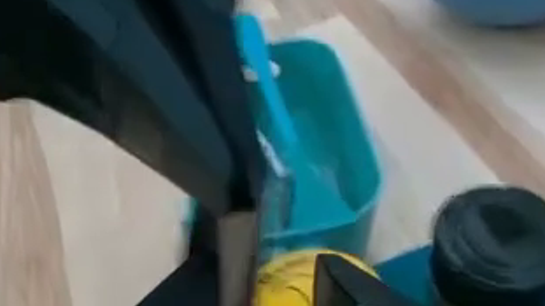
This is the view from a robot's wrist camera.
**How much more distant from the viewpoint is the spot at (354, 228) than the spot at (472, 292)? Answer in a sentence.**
Compared with the spot at (472, 292), the spot at (354, 228) is farther from the lens by 8.9 cm.

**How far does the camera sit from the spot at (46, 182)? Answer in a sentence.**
The scene depth at the spot at (46, 182) is 40.2 cm.

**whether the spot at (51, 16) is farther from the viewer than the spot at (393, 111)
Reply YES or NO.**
NO

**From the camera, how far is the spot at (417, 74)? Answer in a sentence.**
From the lens, the spot at (417, 74) is about 42.6 cm away.

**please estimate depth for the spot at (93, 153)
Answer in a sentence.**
The spot at (93, 153) lies at roughly 41.8 cm from the camera.

